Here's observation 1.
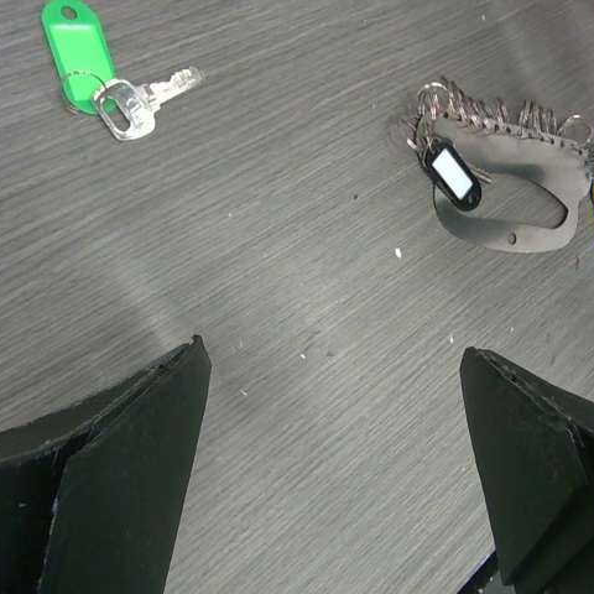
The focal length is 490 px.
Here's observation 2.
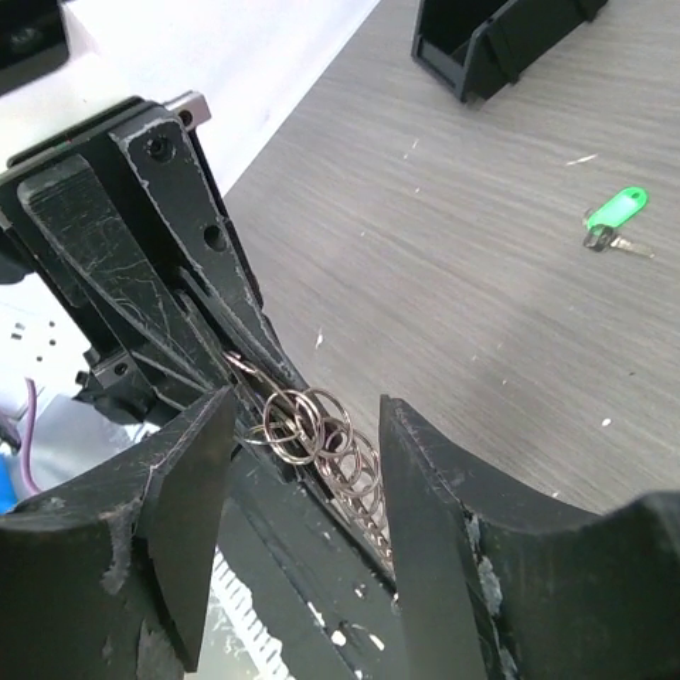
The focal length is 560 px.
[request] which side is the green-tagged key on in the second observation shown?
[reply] Right
